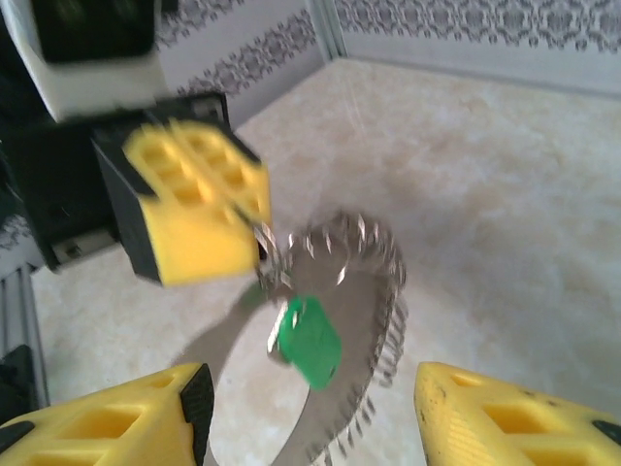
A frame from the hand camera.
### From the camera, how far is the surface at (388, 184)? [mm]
About 478 millimeters.

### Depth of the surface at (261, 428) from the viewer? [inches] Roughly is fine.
Around 13 inches.

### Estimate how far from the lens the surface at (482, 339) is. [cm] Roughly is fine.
Depth: 31 centimeters.

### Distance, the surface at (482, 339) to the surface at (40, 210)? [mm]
Just about 312 millimeters.

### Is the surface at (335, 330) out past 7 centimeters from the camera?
yes

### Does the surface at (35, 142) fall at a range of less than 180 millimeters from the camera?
yes

